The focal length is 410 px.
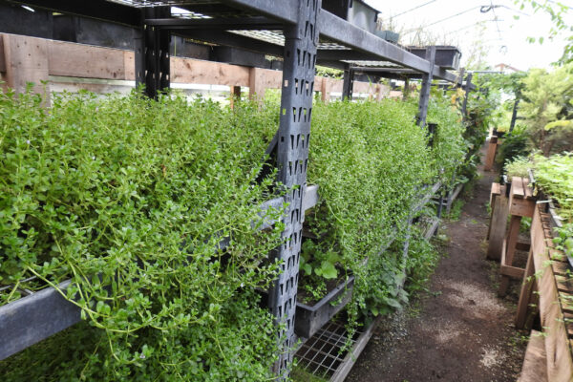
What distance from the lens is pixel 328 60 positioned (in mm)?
3811

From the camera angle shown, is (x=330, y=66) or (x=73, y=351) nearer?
(x=73, y=351)

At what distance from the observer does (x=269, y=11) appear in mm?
1253

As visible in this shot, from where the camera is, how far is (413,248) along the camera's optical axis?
158 inches

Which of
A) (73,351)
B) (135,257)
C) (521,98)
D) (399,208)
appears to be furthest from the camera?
(521,98)

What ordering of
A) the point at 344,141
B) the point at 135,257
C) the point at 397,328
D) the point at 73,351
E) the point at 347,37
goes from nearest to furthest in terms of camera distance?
the point at 135,257
the point at 73,351
the point at 347,37
the point at 344,141
the point at 397,328

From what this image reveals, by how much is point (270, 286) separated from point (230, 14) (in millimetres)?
1141

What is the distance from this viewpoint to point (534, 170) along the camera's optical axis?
4.26 m

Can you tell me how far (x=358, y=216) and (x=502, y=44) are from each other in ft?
57.7

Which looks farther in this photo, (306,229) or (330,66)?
(330,66)

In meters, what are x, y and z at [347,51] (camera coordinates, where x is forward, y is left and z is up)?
(3.12, -0.46, 1.07)

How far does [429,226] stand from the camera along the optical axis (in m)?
5.27

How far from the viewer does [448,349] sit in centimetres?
361

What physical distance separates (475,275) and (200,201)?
4.90 m

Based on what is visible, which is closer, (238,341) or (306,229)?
(238,341)

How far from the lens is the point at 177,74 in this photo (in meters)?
2.54

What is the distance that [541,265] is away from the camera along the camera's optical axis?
2.33m

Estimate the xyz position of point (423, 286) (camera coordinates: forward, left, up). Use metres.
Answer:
(4.71, -1.58, -1.10)

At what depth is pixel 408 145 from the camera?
9.67ft

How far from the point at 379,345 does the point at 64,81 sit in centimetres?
311

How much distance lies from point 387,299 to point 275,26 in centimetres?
251

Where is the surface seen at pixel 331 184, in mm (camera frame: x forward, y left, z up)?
(1901, -212, 29)

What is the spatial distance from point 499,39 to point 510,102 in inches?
294
